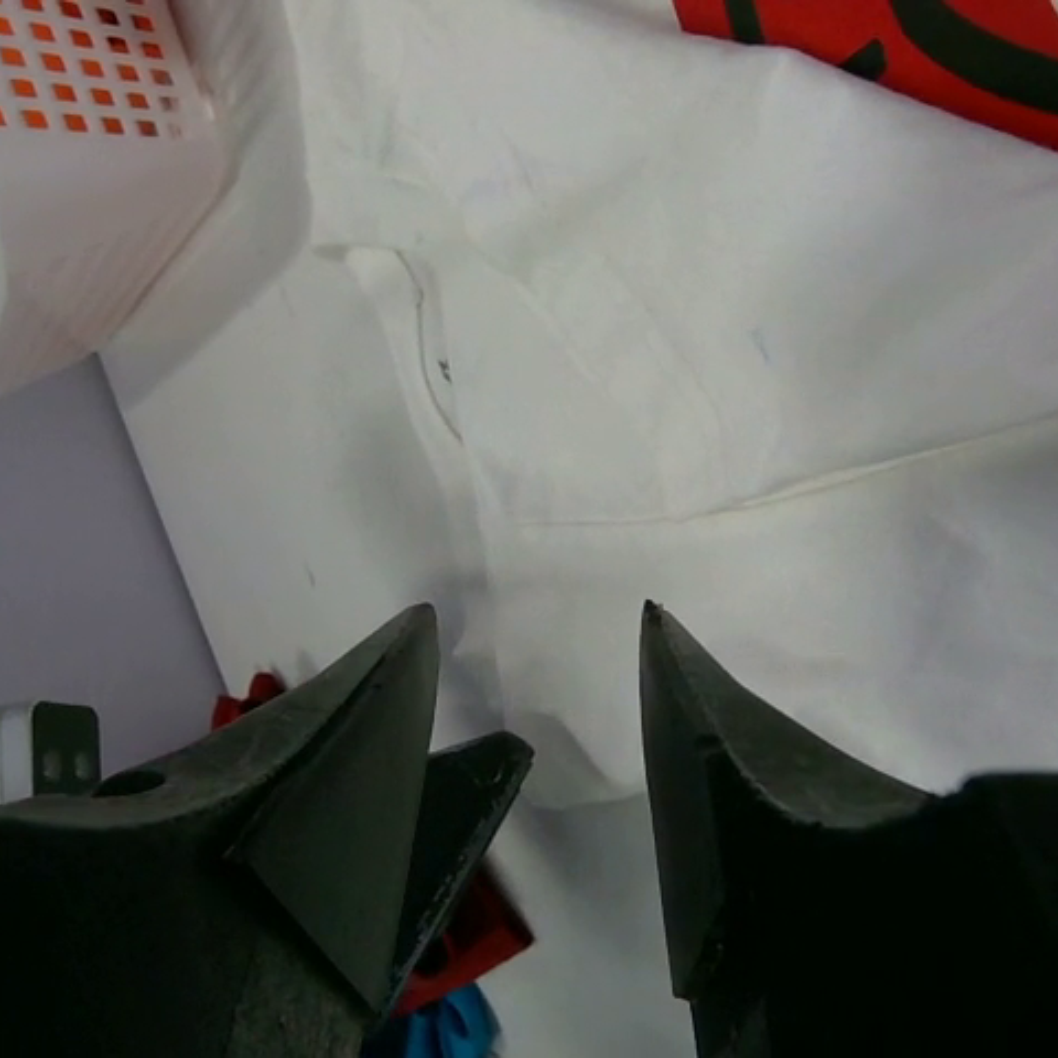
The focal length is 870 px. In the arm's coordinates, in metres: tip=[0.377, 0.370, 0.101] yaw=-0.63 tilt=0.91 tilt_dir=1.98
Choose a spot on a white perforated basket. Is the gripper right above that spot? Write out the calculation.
White perforated basket: pixel (36, 159)
Where the gripper would land: (809, 498)
Gap right in the image ≈ -0.253 m
Gap up in the image ≈ 0.065 m
Image right, in the arm's axes = (cos(yaw), sin(yaw)) = (cos(-0.63), sin(-0.63)) = (0.808, -0.589)
Image up, in the arm's axes = (-sin(yaw), cos(yaw)) = (0.589, 0.808)
Move = gap right * image right + gap up * image up = -0.253 * (0.808, -0.589) + 0.065 * (0.589, 0.808) = (-0.166, 0.202) m
New position = tip + move = (0.377, 0.370) + (-0.166, 0.202) = (0.211, 0.572) m
Length of the move = sqrt((-0.166)^2 + 0.202^2) = 0.261 m
Lined up (within 0.02 m)? 0.261 >= 0.02, so no
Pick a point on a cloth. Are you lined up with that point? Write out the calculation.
Cloth: pixel (810, 358)
Where the gripper would land: (809, 498)
Gap right in the image ≈ -0.005 m
Gap up in the image ≈ 0.031 m
Image right, in the arm's axes = (cos(yaw), sin(yaw)) = (cos(-0.63), sin(-0.63)) = (0.808, -0.589)
Image up, in the arm's axes = (-sin(yaw), cos(yaw)) = (0.589, 0.808)
Move = gap right * image right + gap up * image up = -0.005 * (0.808, -0.589) + 0.031 * (0.589, 0.808) = (0.014, 0.028) m
New position = tip + move = (0.377, 0.370) + (0.014, 0.028) = (0.391, 0.398) m
Length of the move = sqrt(0.014^2 + 0.028^2) = 0.031 m
Lined up (within 0.02 m)? 0.031 >= 0.02, so no
